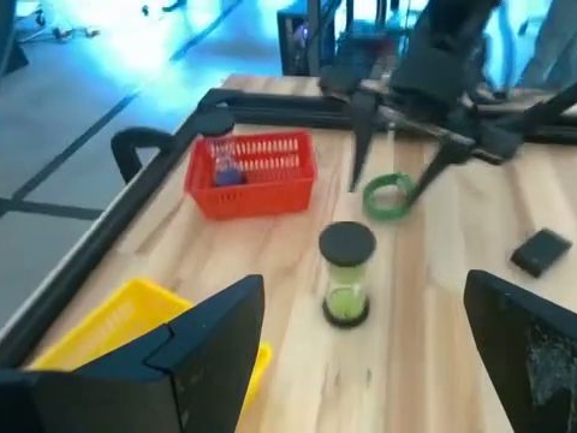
Query: Suppose you stand behind the camera facing the same way. Which shoulder, right or left, is the yellow basket at [143, 306] farther from?
Result: right
Query: To slide the yellow basket at [143, 306] away from the centre of the photo, which side of it should I push, right or left?
Result: right
